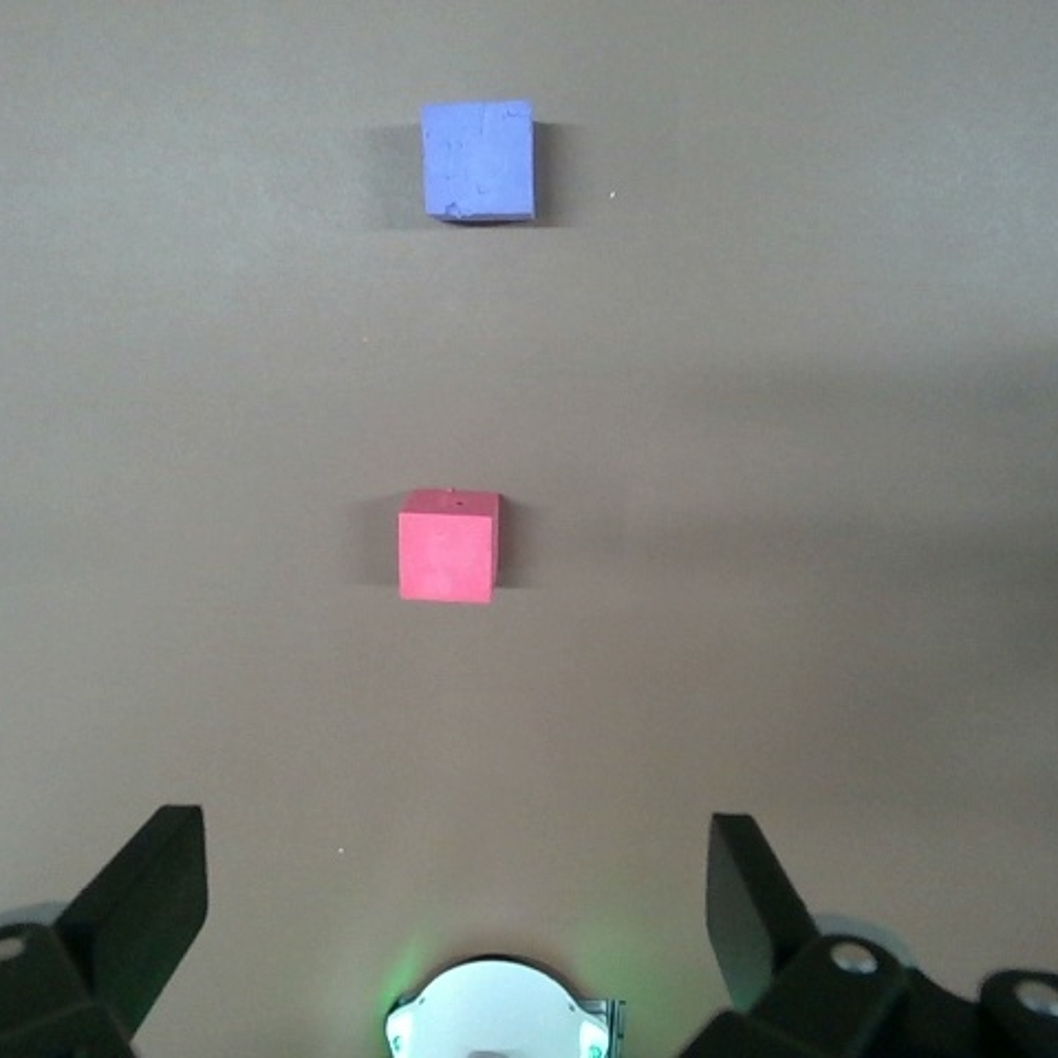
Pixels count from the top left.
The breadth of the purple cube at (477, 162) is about 6.4 cm.
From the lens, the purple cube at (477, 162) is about 47.8 cm away.
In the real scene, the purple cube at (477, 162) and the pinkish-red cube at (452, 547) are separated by 22.8 cm, point to point.
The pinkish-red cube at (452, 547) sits 54.6 cm from the camera.
